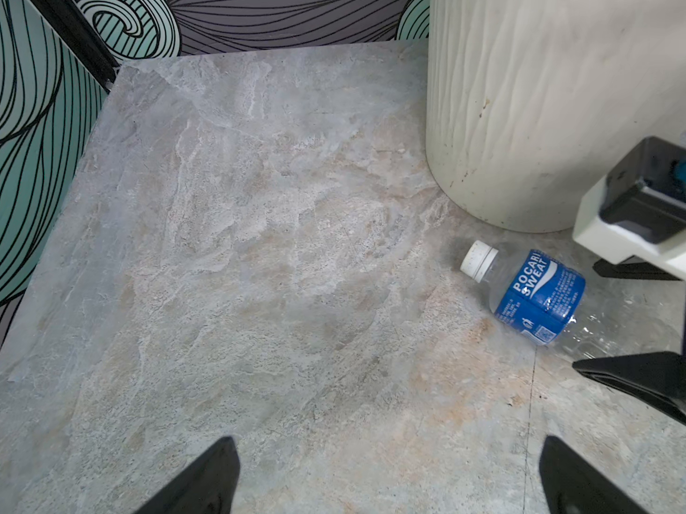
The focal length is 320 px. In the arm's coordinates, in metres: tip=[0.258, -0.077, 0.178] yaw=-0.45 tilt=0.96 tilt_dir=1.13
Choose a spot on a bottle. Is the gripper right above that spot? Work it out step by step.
Bottle: at (532, 295)
Where the gripper would land: (390, 450)
Offset right in the image: about 0.109 m
Offset up in the image: about 0.094 m
Image right, in the arm's axes = (cos(yaw), sin(yaw)) = (cos(-0.45), sin(-0.45)) = (0.900, -0.435)
Image up, in the arm's axes = (-sin(yaw), cos(yaw)) = (0.435, 0.900)
Move = offset right * image right + offset up * image up = 0.109 * (0.900, -0.435) + 0.094 * (0.435, 0.900) = (0.139, 0.037) m
Goal = tip + move = (0.258, -0.077) + (0.139, 0.037) = (0.397, -0.040) m
Distance to move = sqrt(0.139^2 + 0.037^2) = 0.144 m
Lined up (within 0.02 m)? 0.144 >= 0.02, so no
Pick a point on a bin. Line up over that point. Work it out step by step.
Bin: at (554, 100)
Where the gripper would land: (390, 450)
Offset right in the image: about 0.108 m
Offset up in the image: about 0.181 m
Image right, in the arm's axes = (cos(yaw), sin(yaw)) = (cos(-0.45), sin(-0.45)) = (0.900, -0.435)
Image up, in the arm's axes = (-sin(yaw), cos(yaw)) = (0.435, 0.900)
Move = offset right * image right + offset up * image up = 0.108 * (0.900, -0.435) + 0.181 * (0.435, 0.900) = (0.176, 0.116) m
Goal = tip + move = (0.258, -0.077) + (0.176, 0.116) = (0.434, 0.039) m
Distance to move = sqrt(0.176^2 + 0.116^2) = 0.211 m
Lined up before the move (within 0.02 m)? 0.211 >= 0.02, so no
